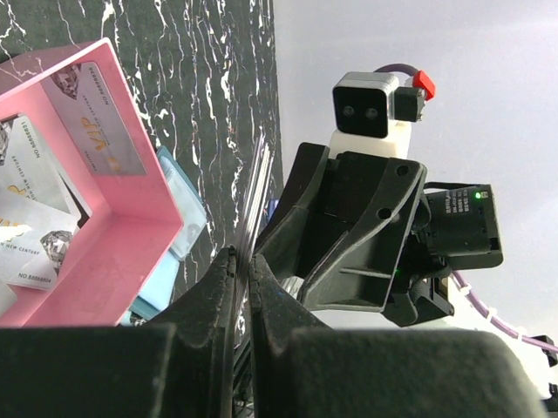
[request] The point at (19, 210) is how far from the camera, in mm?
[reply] 226 millimetres
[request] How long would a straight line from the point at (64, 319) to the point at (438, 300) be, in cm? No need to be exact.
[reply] 32 centimetres
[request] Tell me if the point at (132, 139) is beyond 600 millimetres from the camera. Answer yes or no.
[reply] no
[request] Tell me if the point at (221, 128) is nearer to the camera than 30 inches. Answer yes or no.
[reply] yes
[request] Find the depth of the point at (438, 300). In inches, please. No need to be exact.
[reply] 15 inches
